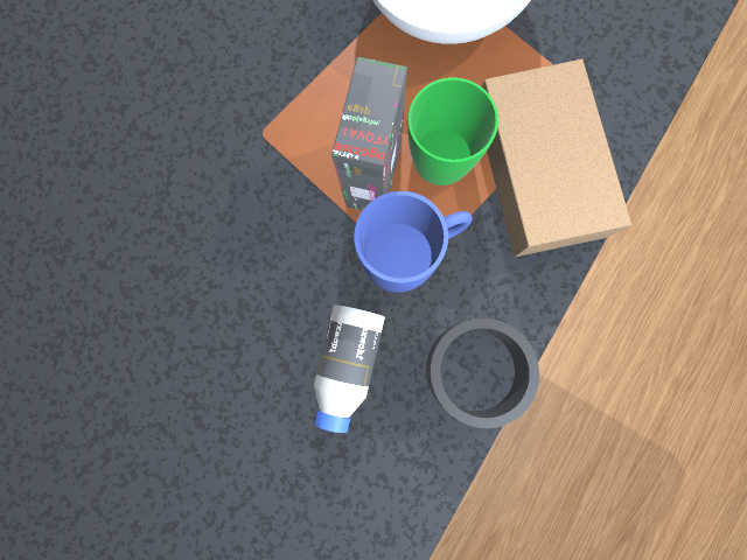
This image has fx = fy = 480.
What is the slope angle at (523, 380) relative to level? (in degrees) 89°
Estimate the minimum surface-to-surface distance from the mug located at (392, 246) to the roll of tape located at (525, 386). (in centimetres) 4.8 centimeters
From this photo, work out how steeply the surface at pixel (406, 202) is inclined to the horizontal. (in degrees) 89°
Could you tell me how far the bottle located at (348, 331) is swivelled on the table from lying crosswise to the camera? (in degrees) 77°
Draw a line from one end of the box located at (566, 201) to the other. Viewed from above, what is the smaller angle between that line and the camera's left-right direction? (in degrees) 78°
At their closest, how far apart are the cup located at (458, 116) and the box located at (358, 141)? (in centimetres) 0.6 centimeters
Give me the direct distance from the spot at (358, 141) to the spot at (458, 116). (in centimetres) 15.4 centimeters
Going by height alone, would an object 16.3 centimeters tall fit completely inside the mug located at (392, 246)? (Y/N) N
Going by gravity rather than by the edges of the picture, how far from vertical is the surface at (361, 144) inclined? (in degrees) 90°
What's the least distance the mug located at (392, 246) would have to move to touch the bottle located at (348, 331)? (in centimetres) 2.5 centimeters
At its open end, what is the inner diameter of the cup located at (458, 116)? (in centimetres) 7.2 centimeters
